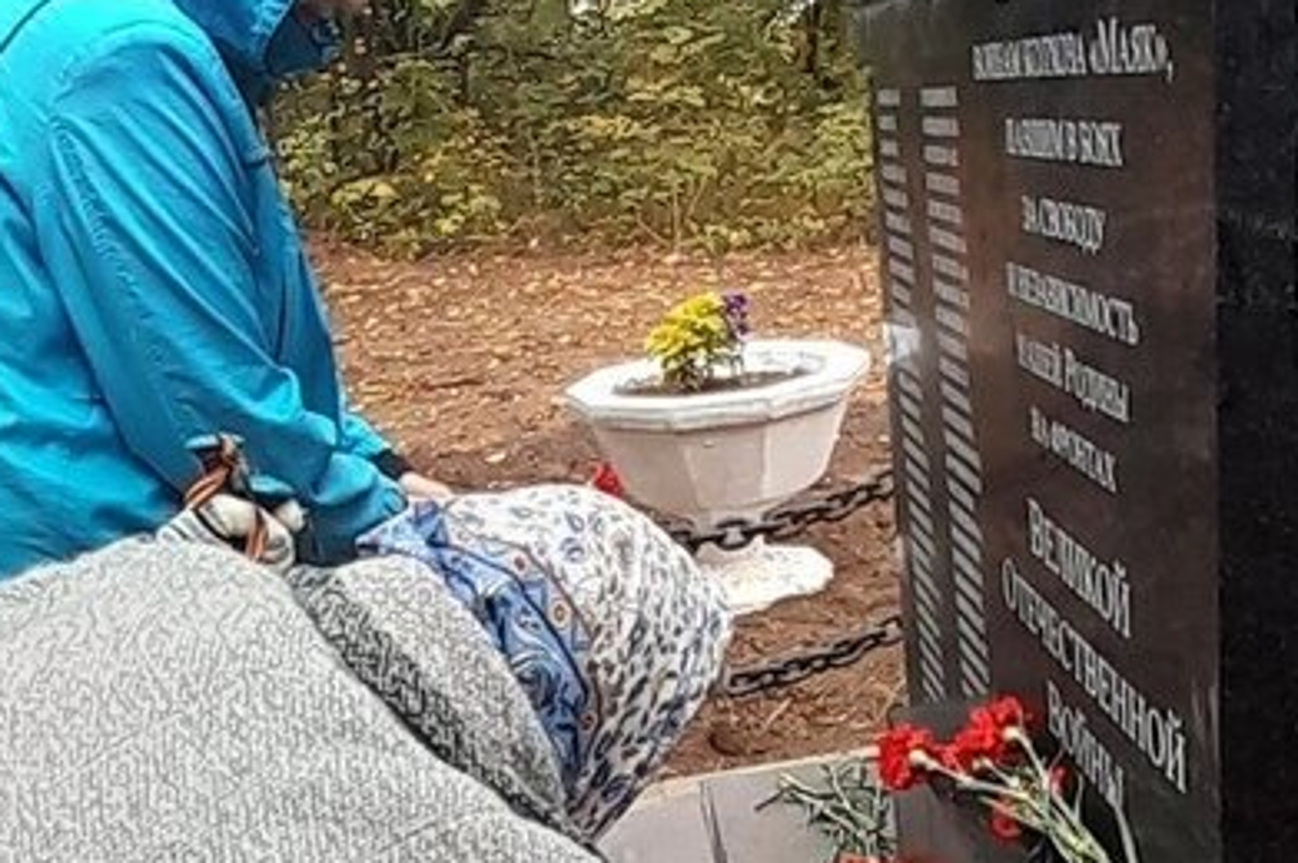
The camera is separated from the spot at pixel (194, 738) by 137.2 cm.
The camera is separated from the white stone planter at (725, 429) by 390.8 cm.
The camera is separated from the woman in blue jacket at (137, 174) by 200.9 cm.
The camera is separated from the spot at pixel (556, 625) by 155.9 cm.
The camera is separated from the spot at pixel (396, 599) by 148.6 cm.
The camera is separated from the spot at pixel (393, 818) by 136.8 cm.
